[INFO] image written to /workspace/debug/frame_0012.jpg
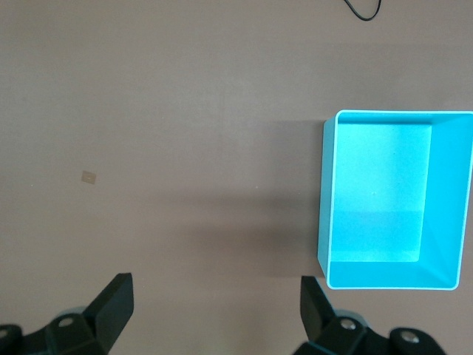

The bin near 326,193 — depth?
roughly 54.6 cm

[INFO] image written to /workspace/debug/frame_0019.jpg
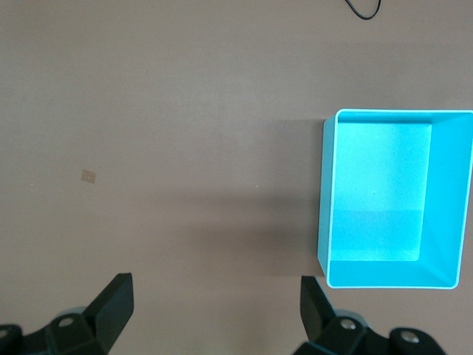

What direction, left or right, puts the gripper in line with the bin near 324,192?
right

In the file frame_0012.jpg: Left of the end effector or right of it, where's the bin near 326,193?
right

